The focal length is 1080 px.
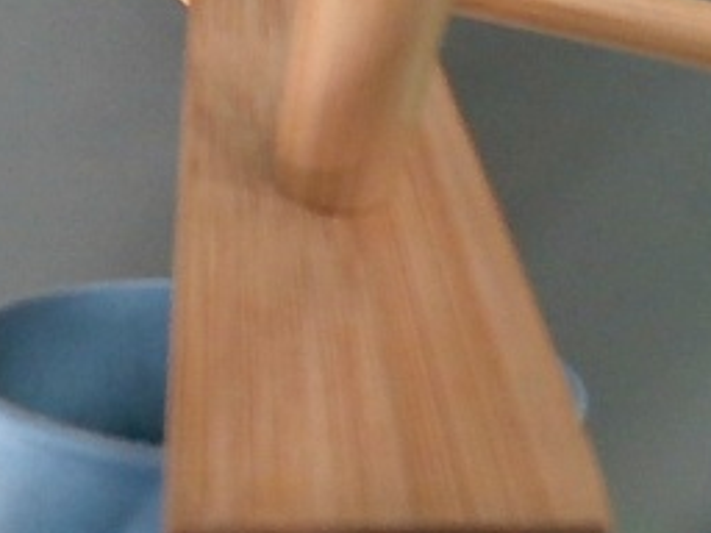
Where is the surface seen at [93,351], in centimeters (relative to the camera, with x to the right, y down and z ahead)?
(-3.9, 1.2, 16.0)

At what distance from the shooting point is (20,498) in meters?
0.099

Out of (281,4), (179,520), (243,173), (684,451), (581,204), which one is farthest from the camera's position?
(684,451)

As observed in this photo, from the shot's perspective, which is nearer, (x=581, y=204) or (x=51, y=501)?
(x=51, y=501)

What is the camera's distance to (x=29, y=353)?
15.0 centimetres

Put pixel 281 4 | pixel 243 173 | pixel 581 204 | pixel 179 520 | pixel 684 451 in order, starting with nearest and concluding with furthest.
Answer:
pixel 179 520 < pixel 243 173 < pixel 281 4 < pixel 581 204 < pixel 684 451

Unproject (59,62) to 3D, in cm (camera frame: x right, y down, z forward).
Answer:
(-11.3, -7.7, 39.9)

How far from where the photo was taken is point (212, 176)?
0.291 ft

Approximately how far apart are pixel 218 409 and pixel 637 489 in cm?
53.8

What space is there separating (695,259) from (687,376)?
7.0 centimetres

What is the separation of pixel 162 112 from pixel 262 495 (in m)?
0.369

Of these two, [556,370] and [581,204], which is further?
[581,204]

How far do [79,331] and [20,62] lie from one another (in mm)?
268

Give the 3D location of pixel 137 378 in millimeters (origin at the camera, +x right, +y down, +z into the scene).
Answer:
(-33, 17, 164)

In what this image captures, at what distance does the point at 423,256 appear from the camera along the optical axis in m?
0.082

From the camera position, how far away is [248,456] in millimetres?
64

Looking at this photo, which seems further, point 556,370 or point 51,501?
point 51,501

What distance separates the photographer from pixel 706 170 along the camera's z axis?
45.8 cm

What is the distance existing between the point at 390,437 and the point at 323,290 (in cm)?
1.5

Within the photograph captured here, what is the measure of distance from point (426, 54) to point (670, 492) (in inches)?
21.26

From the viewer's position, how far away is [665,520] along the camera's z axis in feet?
1.934

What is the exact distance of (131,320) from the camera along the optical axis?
6.46 inches

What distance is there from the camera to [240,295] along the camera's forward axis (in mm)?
76
